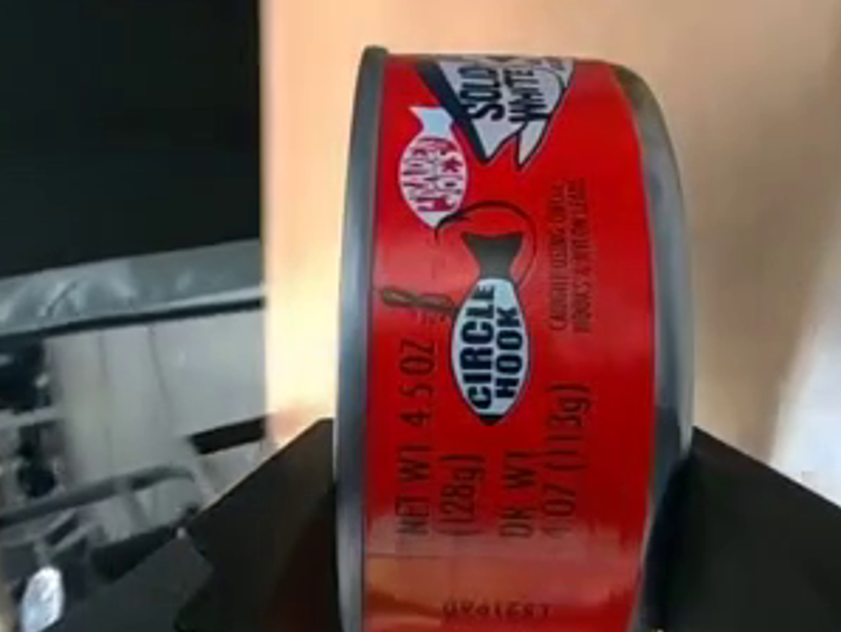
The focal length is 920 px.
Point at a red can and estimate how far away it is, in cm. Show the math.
Pixel: (517, 258)
Opposite edges: (342, 370), (688, 384)
Size in the image = sqrt((688 - 342)**2 + (384 - 370)**2) = 346 px
Real size ~ 3.4 cm
Depth = focal length * real size / size in the image = 920 * 3.4 / 346 = 9.0 cm
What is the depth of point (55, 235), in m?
1.139
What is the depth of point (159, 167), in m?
1.181
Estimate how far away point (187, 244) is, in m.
1.232
